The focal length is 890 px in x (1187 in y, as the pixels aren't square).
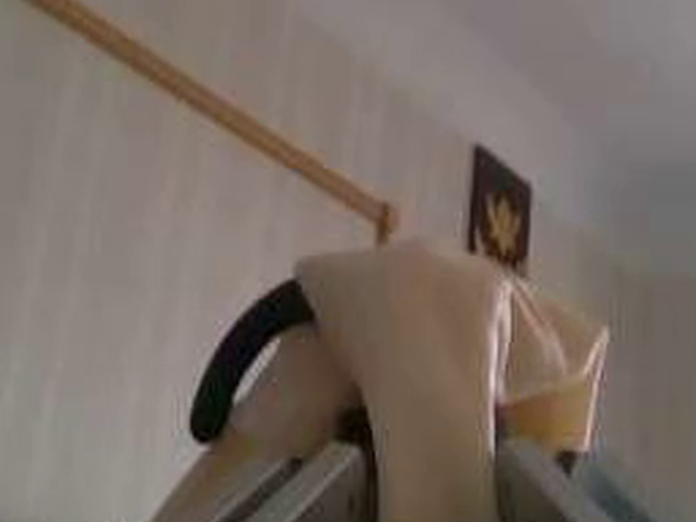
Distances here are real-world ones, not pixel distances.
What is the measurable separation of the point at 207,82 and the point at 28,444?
73.1 centimetres

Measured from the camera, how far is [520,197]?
2.98 metres

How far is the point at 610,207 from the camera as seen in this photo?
342.4 cm

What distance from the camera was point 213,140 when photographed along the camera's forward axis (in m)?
2.08

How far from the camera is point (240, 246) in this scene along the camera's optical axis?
212.1 cm

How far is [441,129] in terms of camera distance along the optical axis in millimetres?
2721

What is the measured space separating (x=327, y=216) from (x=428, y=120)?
20.02 inches

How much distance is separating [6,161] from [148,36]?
0.40 m

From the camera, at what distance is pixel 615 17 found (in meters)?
2.59

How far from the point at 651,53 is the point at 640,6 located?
22.7cm

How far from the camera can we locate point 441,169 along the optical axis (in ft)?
8.88

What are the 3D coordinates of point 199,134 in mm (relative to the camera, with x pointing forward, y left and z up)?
(2052, 345, 223)

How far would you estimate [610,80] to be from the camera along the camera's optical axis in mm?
2898

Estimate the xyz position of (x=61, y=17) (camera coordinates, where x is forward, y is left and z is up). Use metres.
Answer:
(1.801, 0.594, 0.378)

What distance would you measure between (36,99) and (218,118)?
458mm

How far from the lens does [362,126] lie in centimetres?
245.6

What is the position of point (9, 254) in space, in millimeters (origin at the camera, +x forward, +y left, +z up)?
(1702, 649, 12)

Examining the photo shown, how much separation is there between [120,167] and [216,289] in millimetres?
319
